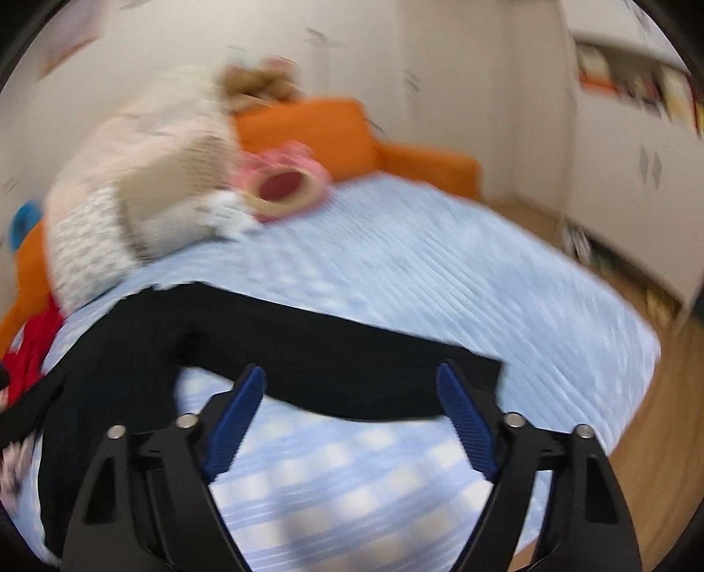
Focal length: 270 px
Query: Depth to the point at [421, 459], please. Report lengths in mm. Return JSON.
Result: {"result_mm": 227}
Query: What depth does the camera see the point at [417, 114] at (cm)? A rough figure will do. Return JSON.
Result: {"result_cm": 140}
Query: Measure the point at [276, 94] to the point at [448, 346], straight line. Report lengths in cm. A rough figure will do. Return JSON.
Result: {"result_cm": 120}
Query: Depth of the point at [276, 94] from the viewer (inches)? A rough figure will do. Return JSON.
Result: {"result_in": 37}
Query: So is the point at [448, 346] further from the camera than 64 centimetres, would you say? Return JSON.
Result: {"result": false}
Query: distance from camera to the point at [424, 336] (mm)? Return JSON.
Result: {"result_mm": 357}
